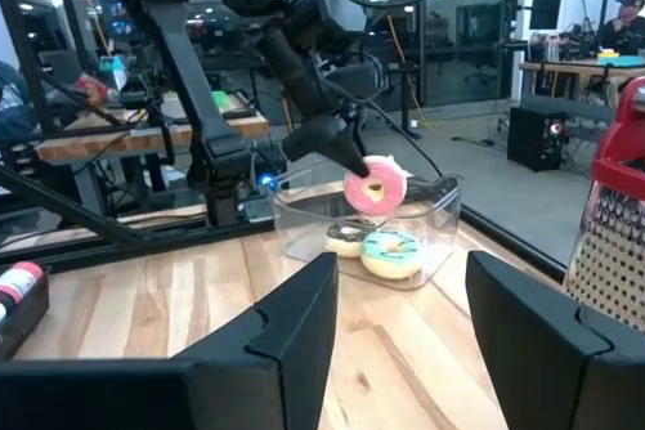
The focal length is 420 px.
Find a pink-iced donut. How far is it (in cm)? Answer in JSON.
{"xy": [375, 193], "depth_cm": 55.4}
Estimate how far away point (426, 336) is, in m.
0.440
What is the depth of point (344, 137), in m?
0.498
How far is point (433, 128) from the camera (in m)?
5.219
